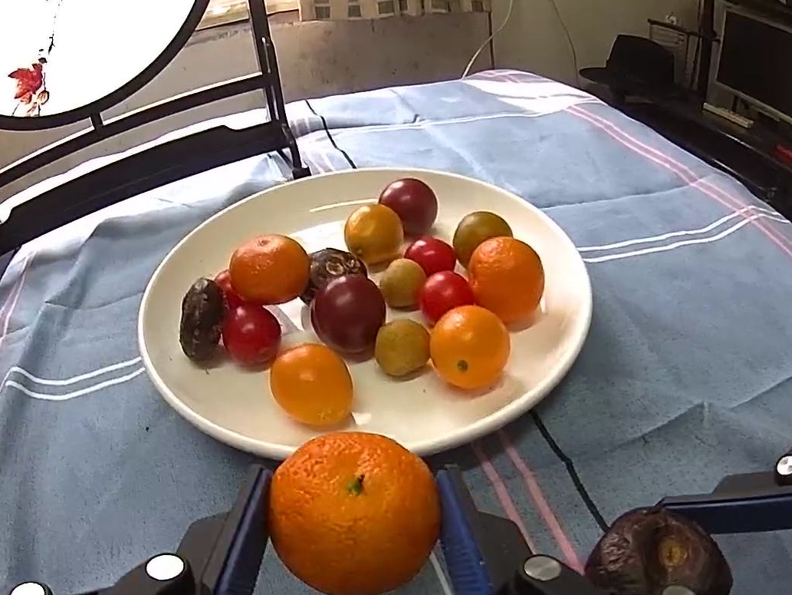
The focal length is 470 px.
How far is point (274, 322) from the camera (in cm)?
23.9
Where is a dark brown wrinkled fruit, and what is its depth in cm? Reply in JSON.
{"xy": [203, 309], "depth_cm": 22.6}
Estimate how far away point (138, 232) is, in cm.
39.5
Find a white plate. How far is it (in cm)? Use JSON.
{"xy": [228, 402], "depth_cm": 22.4}
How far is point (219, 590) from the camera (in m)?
0.074
